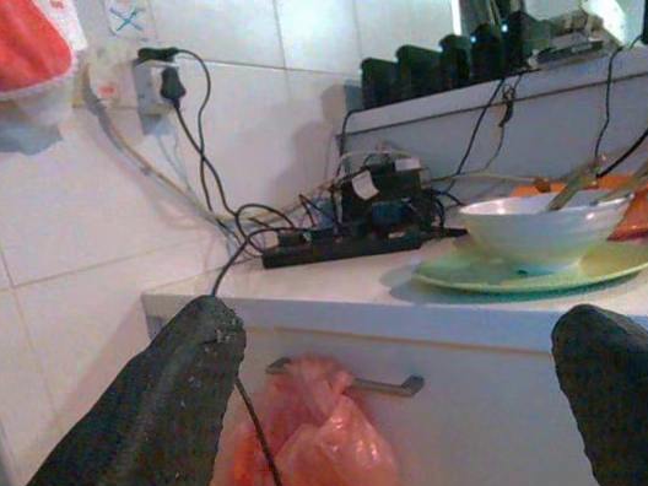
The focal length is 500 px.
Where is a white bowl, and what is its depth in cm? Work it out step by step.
Pixel: (579, 223)
Opposite edges: (475, 241), (616, 225)
Span in pixels = √((616 - 475)² + (241 - 225)²) = 142 px
Physical span ≈ 12.4 cm
Distance from the camera = focal length · physical span / span in pixels = 500 · 12.4 / 142 = 43.7 cm
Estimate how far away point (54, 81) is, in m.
0.543
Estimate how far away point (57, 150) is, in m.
0.621
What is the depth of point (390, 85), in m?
1.029
